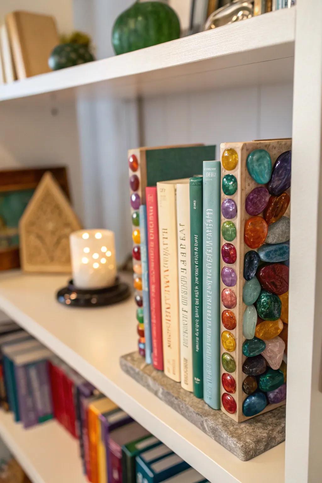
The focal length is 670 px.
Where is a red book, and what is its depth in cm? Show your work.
Pixel: (154, 276)
Edge pixels: (151, 186), (158, 369)
Span in pixels = √((158 - 151)² + (369 - 186)²) = 183 px
Physical span ≈ 18.3 cm
Distance from the camera = focal length · physical span / span in pixels = 670 · 18.3 / 183 = 67.0 cm
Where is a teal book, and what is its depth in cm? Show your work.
Pixel: (212, 282)
Edge pixels: (212, 161), (213, 408)
Span in pixels = √((213 - 212)² + (408 - 161)²) = 247 px
Physical span ≈ 21.9 cm
Distance from the camera = focal length · physical span / span in pixels = 670 · 21.9 / 247 = 59.4 cm
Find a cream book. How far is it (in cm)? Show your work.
Pixel: (184, 282)
Edge pixels: (182, 183), (186, 389)
Span in pixels = √((186 - 182)² + (389 - 183)²) = 206 px
Physical span ≈ 19.4 cm
Distance from the camera = focal length · physical span / span in pixels = 670 · 19.4 / 206 = 63.1 cm
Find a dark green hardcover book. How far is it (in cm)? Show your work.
Pixel: (197, 284)
Edge pixels: (195, 176), (201, 398)
Span in pixels = √((201 - 195)² + (398 - 176)²) = 222 px
Physical span ≈ 20.3 cm
Distance from the camera = focal length · physical span / span in pixels = 670 · 20.3 / 222 = 61.3 cm
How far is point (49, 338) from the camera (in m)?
0.85
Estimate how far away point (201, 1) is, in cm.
83.1
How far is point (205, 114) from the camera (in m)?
0.98
